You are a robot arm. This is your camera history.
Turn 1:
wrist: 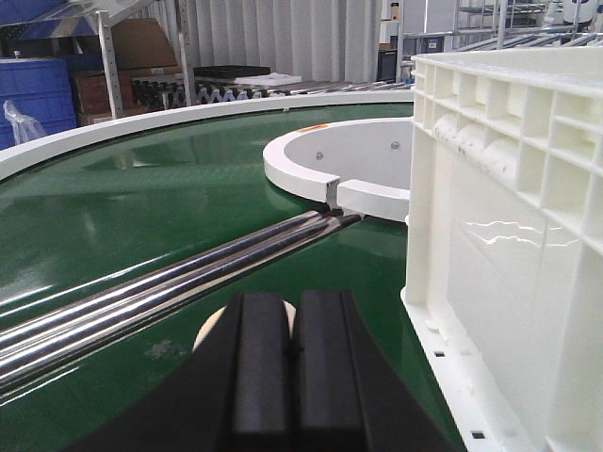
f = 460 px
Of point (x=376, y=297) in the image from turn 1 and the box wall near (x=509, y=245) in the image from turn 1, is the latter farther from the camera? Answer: no
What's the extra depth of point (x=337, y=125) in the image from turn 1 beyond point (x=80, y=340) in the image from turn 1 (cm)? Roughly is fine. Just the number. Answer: 65
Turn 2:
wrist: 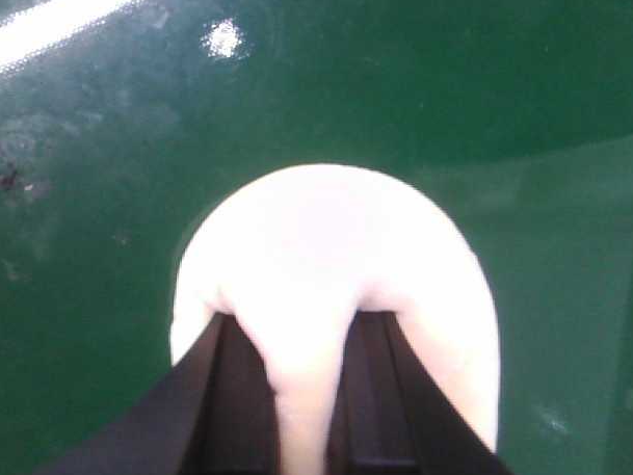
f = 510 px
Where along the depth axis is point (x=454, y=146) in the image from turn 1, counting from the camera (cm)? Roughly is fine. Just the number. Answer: 30
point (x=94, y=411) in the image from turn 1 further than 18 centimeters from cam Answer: yes
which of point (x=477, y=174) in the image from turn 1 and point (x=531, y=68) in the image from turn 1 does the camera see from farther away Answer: point (x=531, y=68) in the image from turn 1
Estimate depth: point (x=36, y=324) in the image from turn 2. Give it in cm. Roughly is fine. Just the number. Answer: 16
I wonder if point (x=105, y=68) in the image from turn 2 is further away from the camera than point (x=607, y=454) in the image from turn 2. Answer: no
